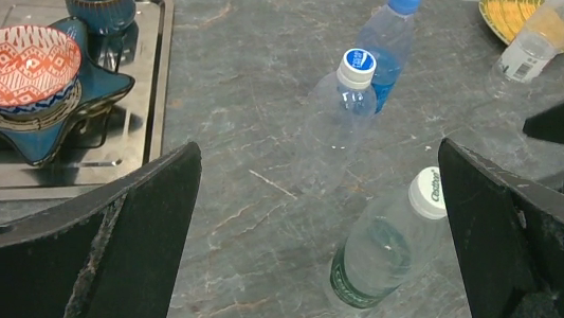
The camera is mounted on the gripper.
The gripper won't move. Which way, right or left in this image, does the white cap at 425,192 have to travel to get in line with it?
Left
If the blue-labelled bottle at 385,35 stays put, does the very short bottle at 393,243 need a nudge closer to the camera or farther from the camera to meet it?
Farther
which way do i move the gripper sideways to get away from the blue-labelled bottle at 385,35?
Left
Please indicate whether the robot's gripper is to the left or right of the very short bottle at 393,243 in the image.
Left
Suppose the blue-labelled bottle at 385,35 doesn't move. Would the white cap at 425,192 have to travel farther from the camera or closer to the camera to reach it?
Farther
